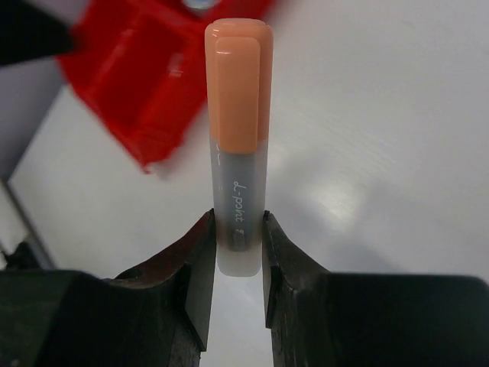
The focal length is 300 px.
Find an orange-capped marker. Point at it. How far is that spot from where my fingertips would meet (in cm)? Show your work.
Where the fingertips would meet: at (239, 219), depth: about 14.9 cm
Orange-capped marker: at (238, 43), depth: about 9.7 cm
Ahead = object depth - fingertip depth = 9.7 - 14.9 = -5.2 cm
Right of the fingertips: about 0.2 cm
Down from the fingertips: about -6.4 cm
Total distance = sqrt(ahead^2 + right^2 + down^2) = sqrt((-5.2)^2 + 0.2^2 + (-6.4)^2) = 8.2 cm
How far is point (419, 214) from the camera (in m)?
0.273
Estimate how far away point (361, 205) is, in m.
0.296
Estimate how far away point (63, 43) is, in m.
0.157
